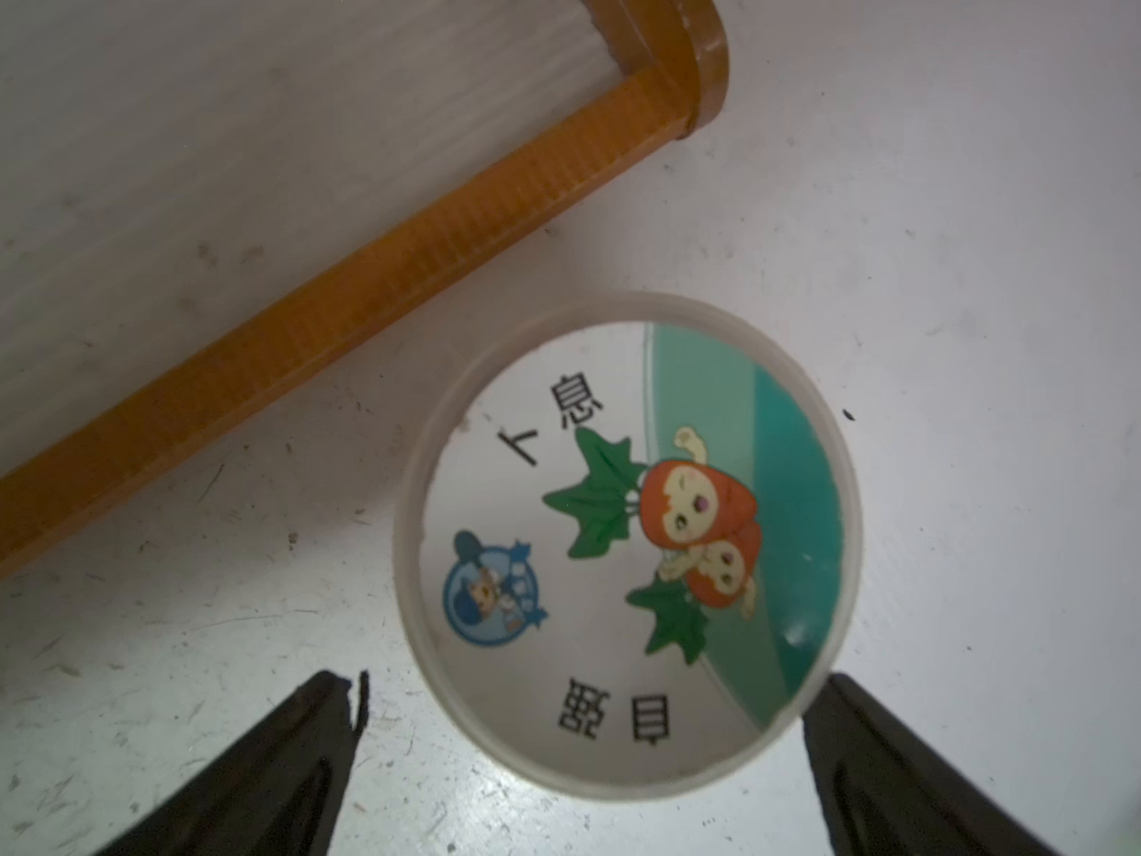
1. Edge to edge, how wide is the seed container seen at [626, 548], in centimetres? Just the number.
8.2
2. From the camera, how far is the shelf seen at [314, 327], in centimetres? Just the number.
13.6
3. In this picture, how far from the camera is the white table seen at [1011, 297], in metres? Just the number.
0.184
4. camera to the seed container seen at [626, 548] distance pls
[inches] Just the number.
3.2
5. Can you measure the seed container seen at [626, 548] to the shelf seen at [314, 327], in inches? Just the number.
4.3
